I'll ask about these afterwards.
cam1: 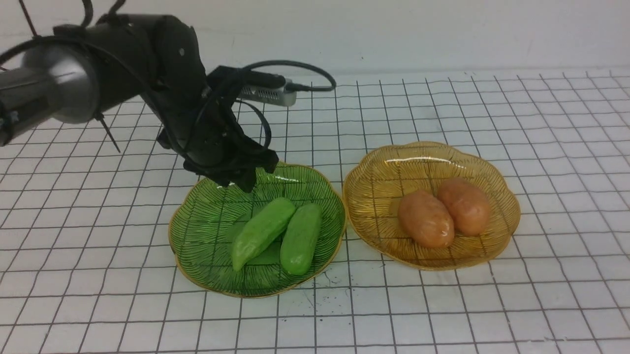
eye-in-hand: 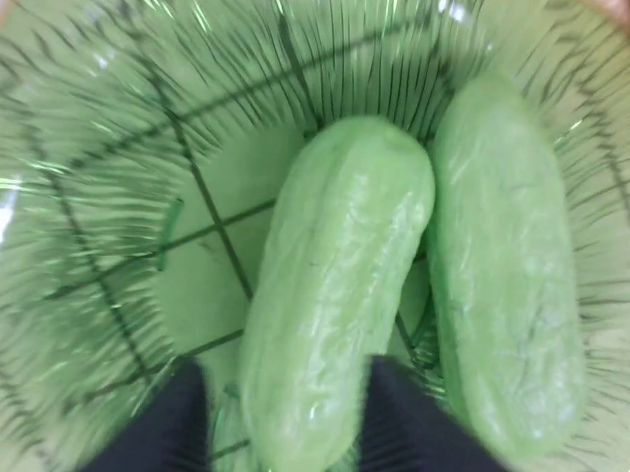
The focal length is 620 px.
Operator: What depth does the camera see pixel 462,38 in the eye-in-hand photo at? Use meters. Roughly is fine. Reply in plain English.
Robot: Depth: 0.22 metres.
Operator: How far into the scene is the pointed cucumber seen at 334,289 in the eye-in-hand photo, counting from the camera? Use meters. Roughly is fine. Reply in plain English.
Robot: Maybe 0.18 metres.
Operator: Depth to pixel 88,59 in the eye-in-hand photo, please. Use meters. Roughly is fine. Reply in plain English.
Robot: 0.20 metres, roughly.
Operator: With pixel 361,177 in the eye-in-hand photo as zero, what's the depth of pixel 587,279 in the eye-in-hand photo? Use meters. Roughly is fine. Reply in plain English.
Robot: 0.04 metres more distance.
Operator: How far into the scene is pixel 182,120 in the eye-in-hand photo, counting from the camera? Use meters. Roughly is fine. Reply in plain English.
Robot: About 0.21 metres.
